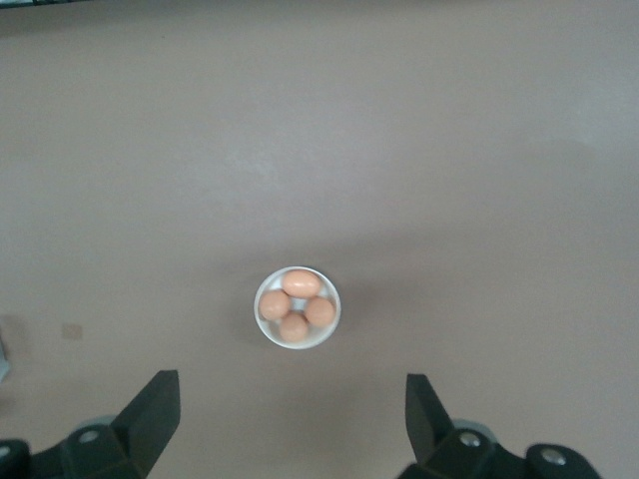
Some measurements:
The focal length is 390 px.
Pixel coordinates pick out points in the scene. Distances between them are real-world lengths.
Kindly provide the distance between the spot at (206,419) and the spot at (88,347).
about 21.0cm
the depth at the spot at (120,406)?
about 59.2cm
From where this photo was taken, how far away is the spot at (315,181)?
about 57.5cm
